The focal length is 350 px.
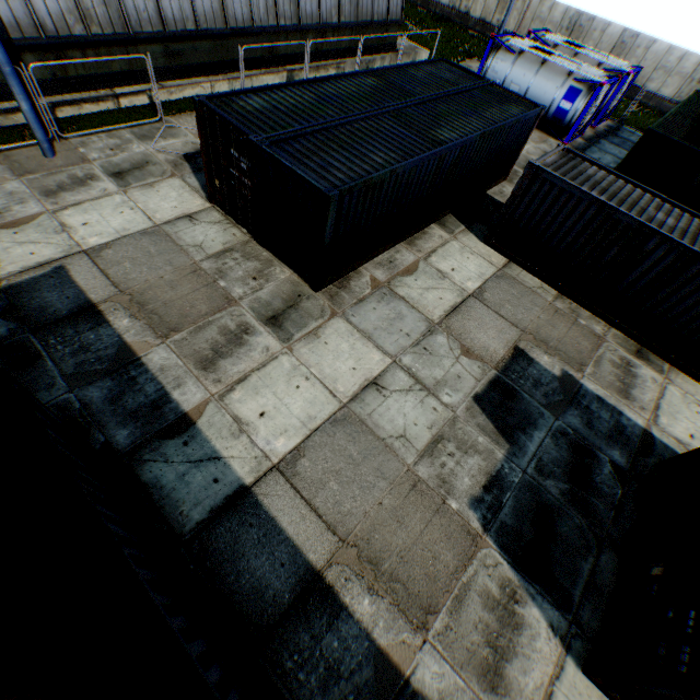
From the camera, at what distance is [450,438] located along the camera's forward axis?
319 inches

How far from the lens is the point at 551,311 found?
11.4 m

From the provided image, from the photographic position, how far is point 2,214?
9688mm

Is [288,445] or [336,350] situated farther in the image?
[336,350]

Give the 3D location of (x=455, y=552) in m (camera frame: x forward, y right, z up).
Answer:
(6.71, 2.02, -3.89)

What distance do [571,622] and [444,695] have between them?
2.73 m

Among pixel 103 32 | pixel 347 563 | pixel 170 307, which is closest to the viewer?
pixel 347 563

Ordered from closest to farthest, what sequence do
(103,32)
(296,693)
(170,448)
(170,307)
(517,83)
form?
(296,693) < (170,448) < (170,307) < (103,32) < (517,83)

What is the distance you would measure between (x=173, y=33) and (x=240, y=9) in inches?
142

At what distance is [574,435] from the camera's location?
344 inches

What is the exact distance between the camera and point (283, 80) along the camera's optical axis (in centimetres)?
1834

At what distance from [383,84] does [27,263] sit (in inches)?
490

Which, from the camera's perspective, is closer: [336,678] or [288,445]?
[336,678]

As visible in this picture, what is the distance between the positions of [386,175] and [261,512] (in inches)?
323

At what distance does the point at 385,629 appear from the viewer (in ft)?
19.2

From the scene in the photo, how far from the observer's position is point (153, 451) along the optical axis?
6832 mm

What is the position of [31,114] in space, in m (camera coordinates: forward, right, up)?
(10.45, -9.52, 7.04)

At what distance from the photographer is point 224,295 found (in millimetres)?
9398

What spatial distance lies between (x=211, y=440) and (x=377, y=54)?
26.2 meters

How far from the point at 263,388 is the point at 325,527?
3.22 metres

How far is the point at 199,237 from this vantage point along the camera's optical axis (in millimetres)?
10523

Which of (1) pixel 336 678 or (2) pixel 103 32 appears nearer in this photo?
(1) pixel 336 678

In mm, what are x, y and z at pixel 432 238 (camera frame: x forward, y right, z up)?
(12594, 2971, 3995)
